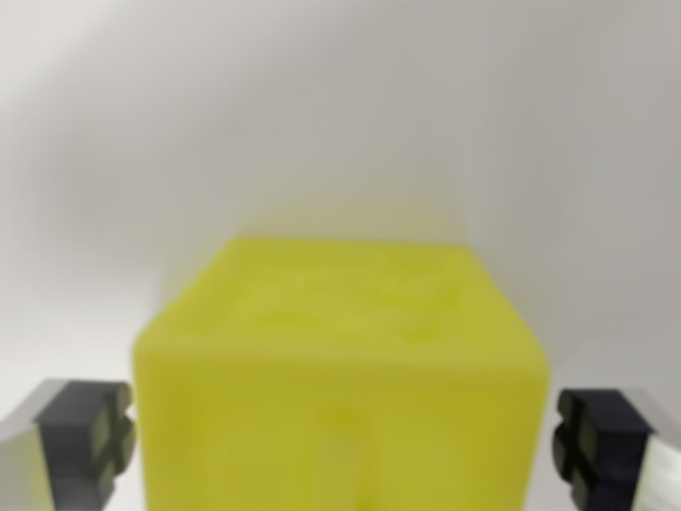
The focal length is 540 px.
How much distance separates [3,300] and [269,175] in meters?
0.068

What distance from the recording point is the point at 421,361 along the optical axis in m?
0.072

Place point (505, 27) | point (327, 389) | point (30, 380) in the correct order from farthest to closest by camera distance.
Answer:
1. point (30, 380)
2. point (505, 27)
3. point (327, 389)

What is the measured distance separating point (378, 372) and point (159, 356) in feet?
0.094

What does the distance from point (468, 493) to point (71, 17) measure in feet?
0.365

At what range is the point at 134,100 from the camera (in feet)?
0.362

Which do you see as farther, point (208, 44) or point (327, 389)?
point (208, 44)

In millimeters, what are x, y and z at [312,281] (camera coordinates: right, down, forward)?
(-6, 4, 96)

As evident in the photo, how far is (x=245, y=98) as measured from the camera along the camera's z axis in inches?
4.33

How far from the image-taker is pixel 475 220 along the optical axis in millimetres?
117

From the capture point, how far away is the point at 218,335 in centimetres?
7.4

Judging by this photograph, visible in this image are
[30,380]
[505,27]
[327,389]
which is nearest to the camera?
[327,389]

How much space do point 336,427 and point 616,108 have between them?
0.281 feet

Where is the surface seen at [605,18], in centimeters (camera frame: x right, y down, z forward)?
(5.0, -4.6, 10.5)

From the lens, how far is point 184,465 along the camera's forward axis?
7.5 cm

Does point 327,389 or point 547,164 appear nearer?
point 327,389

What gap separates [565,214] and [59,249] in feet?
0.363

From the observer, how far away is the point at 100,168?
0.375 feet

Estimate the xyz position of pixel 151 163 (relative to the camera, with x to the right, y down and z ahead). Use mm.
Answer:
(-41, -20, 114)

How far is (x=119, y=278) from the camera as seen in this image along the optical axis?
0.121m

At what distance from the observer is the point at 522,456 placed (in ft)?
0.247

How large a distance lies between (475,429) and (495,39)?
75 millimetres

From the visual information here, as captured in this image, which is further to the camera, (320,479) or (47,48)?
(47,48)
